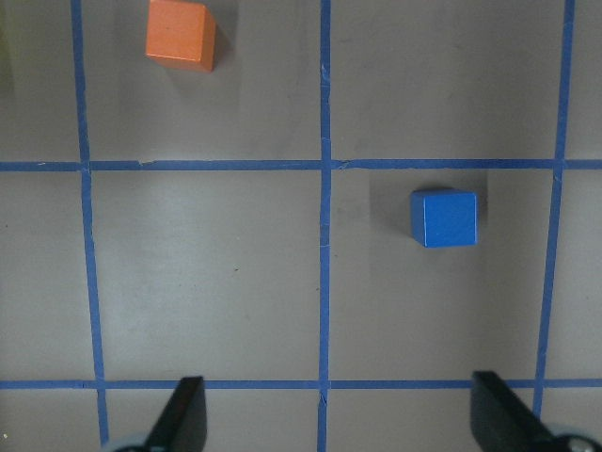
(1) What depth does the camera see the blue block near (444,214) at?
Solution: About 40.2 cm.
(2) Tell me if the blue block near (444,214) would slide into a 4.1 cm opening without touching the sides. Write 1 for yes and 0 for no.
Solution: 0
